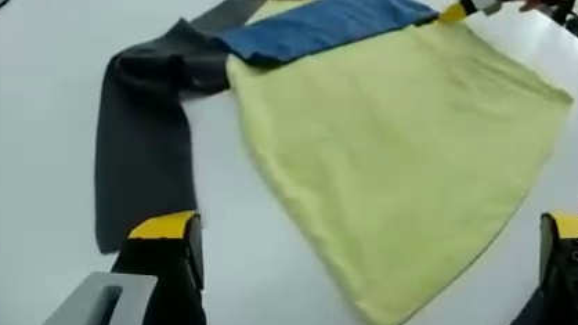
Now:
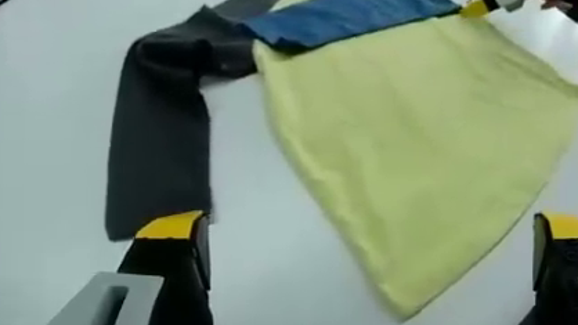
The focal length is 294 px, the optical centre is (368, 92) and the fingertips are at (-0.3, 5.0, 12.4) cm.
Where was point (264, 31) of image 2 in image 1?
[239, 45]
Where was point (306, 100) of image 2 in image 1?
[280, 115]
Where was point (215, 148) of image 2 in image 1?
[196, 159]
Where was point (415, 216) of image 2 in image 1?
[392, 231]
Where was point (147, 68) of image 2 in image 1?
[126, 83]
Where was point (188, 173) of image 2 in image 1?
[173, 183]
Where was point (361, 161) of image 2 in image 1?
[336, 175]
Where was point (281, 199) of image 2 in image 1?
[258, 214]
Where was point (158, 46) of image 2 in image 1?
[135, 61]
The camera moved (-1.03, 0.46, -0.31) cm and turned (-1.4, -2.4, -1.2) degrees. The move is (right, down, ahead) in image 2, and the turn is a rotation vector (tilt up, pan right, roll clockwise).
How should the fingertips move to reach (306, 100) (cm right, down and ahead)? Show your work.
Same point in image 1: (280, 115)
Lens distortion: too large to triangulate
Estimated depth ~ 24.5 cm
Right of the camera = (x - centre x) * depth / focal length = (306 - 368) * 24.5 / 294 = -5.2 cm
Down from the camera = (y - centre y) * depth / focal length = (100 - 92) * 24.5 / 294 = 0.7 cm
Offset = (right, down, depth) - fingertips = (-5.2, 0.7, 24.5) - (-0.3, 5.0, 12.4) = (-4.9, -4.3, 12.1) cm
Between the fingers? no
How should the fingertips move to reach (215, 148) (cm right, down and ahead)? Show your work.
Same point in image 1: (196, 159)
Lens distortion: too large to triangulate
Estimated depth ~ 19.6 cm
Right of the camera ~ -11.5 cm
Down from the camera ~ 4.2 cm
Offset = (right, down, depth) - fingertips = (-11.5, 4.2, 19.6) - (-0.3, 5.0, 12.4) = (-11.2, -0.8, 7.2) cm
Between the fingers? no
